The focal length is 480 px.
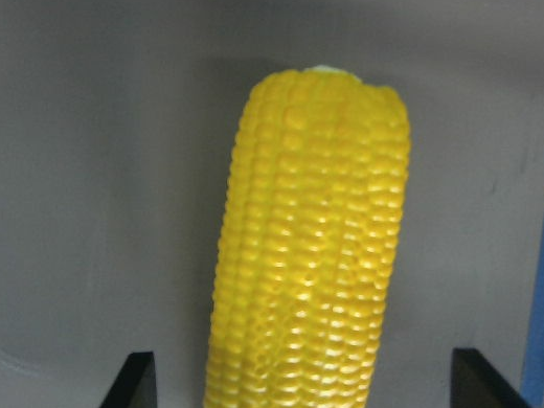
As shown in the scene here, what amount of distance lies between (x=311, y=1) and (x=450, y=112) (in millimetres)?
63

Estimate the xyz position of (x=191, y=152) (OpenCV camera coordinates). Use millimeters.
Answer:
(-27, -18, 164)

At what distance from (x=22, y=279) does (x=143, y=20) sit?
0.096m

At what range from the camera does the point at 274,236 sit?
127mm

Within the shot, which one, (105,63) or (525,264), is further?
(525,264)

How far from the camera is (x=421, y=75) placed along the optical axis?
17.2 centimetres

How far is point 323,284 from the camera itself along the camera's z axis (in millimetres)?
127

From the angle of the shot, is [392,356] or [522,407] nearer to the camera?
[522,407]

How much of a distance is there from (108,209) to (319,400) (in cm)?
9.0

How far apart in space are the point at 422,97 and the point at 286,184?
0.249 ft

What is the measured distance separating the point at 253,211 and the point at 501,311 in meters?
0.109

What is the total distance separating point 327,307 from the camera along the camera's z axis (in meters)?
0.127

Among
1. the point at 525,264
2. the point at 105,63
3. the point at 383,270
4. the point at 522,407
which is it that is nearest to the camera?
the point at 522,407

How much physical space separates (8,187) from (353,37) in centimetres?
12.8

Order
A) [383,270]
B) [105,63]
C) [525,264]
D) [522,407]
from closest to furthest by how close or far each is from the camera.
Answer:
[522,407], [383,270], [105,63], [525,264]

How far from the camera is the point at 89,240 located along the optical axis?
16.2 cm

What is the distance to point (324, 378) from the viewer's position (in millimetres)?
128

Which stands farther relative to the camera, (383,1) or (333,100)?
(383,1)

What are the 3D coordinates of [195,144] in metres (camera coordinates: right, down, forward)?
(-0.026, -0.020, 0.164)

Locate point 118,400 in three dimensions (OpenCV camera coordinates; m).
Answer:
(-0.038, 0.048, 0.120)

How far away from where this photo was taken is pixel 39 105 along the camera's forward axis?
0.518 feet

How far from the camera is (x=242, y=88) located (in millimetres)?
165

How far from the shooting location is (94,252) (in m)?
0.163
